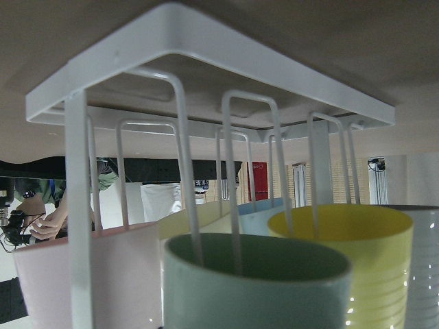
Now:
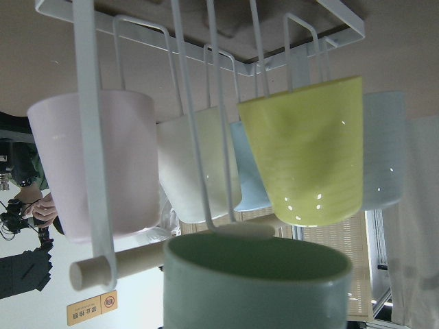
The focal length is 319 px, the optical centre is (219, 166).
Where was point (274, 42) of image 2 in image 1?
[292, 119]
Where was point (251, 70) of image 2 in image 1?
[265, 137]
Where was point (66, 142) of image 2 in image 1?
[55, 301]
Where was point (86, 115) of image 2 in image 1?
[77, 293]
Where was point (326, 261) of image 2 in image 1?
on the gripper
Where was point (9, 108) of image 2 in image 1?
[8, 157]
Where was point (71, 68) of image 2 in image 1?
hidden
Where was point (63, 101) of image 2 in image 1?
[52, 255]
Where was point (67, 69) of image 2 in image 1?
hidden
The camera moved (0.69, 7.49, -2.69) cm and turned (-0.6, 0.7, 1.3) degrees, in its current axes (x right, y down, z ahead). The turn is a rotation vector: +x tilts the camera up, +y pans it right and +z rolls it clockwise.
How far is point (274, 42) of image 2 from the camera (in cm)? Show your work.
Same point in image 1: (292, 119)
Lens distortion: small
With the camera's turn undone = (292, 119) rotated by (0.6, -0.7, -1.3) degrees = (287, 114)
Disparity in y = 114 - 42 = 72 px
Pixels from centre = 114 - 166 = -52 px
Depth = (focal length * move down - pixels from centre * move ahead) / disparity = (319 * 7.49 - (-52) * (-2.69)) / 72 = (2389.31 - 139.88) / 72 = 2249.43 / 72 = 31.2 cm
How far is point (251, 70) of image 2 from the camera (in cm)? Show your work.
Same point in image 1: (265, 137)
Lens distortion: small
With the camera's turn undone = (265, 137) rotated by (0.6, -0.7, -1.3) degrees = (260, 133)
Disparity in y = 133 - 70 = 63 px
Pixels from centre = 133 - 166 = -33 px
Depth = (focal length * move down - pixels from centre * move ahead) / disparity = (319 * 7.49 - (-33) * (-2.69)) / 63 = (2389.31 - 88.77) / 63 = 2300.54 / 63 = 36.5 cm
